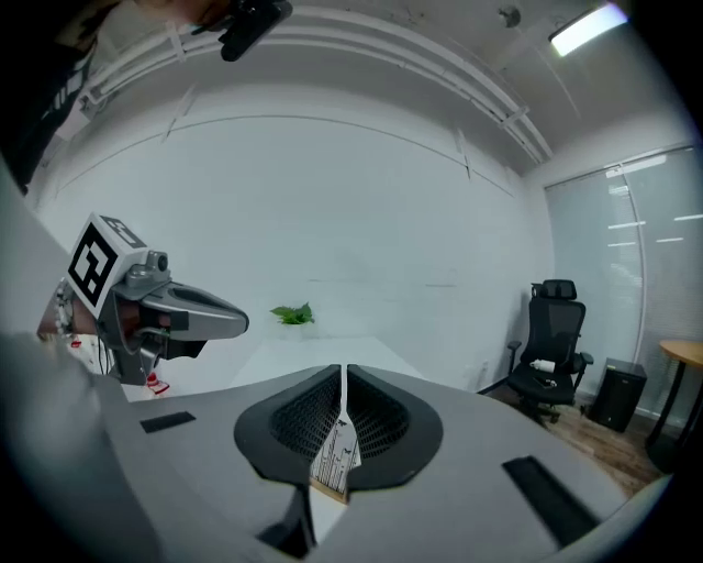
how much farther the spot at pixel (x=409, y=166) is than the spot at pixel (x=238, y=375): 50.1 cm.
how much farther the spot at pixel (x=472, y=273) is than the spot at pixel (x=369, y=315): 15.4 cm.
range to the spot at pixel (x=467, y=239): 101.5 cm.
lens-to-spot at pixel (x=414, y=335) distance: 93.8 cm.
